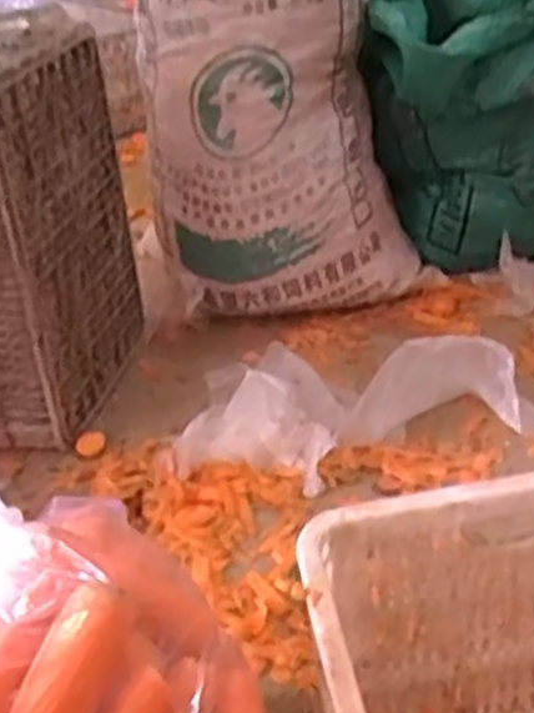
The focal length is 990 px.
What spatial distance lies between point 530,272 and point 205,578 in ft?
2.620

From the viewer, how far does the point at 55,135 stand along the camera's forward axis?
1.240 m

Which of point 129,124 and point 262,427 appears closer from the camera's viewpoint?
point 262,427

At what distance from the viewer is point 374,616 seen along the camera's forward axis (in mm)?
799

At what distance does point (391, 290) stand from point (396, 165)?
205mm

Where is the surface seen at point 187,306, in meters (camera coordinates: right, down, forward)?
(-0.123, -0.079, 1.554)

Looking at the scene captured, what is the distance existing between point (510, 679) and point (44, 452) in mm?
690

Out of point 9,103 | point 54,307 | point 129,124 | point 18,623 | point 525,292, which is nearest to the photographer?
point 18,623

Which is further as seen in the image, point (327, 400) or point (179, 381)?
point (179, 381)

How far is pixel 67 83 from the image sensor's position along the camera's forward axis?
4.162 feet

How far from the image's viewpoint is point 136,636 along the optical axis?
2.379ft

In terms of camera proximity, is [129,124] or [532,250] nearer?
[532,250]

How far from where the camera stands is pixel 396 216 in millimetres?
1603

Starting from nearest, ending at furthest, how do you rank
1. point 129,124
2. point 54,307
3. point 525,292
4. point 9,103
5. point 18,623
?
point 18,623 → point 9,103 → point 54,307 → point 525,292 → point 129,124

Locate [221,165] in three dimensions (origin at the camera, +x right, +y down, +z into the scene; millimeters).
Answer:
(-66, -278, 1434)

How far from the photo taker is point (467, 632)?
82.7 centimetres

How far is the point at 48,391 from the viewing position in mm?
1277

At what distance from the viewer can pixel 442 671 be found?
84.1cm

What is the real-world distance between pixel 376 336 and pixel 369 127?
33.4 centimetres

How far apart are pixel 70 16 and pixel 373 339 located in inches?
64.78

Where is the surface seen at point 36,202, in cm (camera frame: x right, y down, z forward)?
(-27.7, -18.6, 120.8)

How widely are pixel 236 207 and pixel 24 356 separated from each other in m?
0.390

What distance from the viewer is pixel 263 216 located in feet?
4.780
